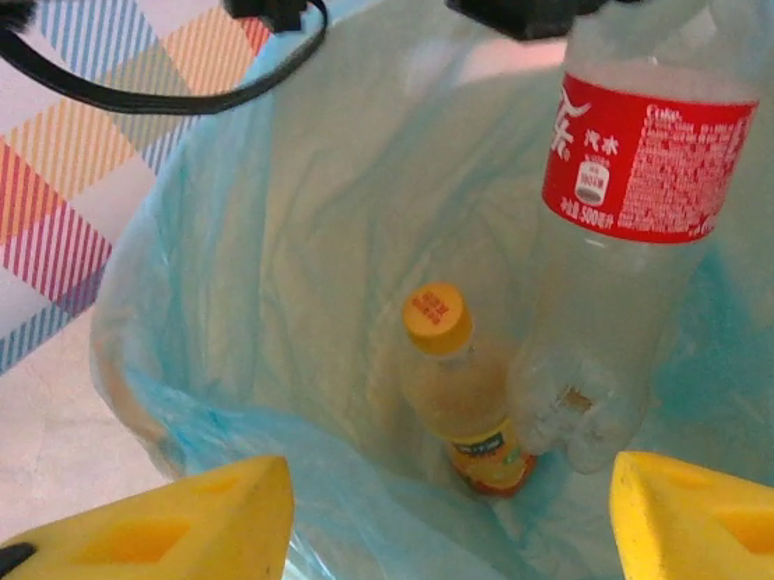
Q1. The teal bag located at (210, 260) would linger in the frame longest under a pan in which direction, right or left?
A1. left

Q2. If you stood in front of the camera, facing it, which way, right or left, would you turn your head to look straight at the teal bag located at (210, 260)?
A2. right

